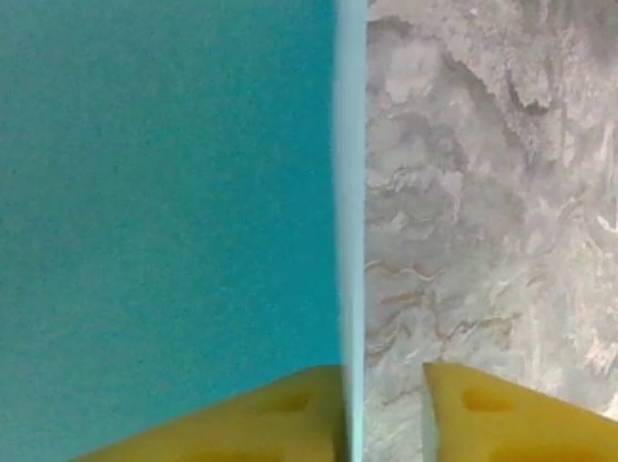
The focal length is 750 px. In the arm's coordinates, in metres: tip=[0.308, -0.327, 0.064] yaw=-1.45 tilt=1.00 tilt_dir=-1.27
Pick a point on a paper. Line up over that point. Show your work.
Paper: at (103, 143)
Spot straight below the gripper: (137, 301)
Offset right in the picture ≈ -0.004 m
Offset up in the picture ≈ 0.028 m
Picture right, in the arm's axes = (cos(yaw), sin(yaw)) = (cos(-1.45), sin(-1.45)) = (0.121, -0.993)
Picture up, in the arm's axes = (-sin(yaw), cos(yaw)) = (0.993, 0.121)
Move = offset right × picture right + offset up × picture up = -0.004 × (0.121, -0.993) + 0.028 × (0.993, 0.121) = (0.027, 0.007) m
Goal = tip + move = (0.308, -0.327) + (0.027, 0.007) = (0.335, -0.320) m
Length of the move = √(0.027² + 0.007²) = 0.028 m
Lined up before moving (within 0.02 m)? 0.028 ≥ 0.02, so no
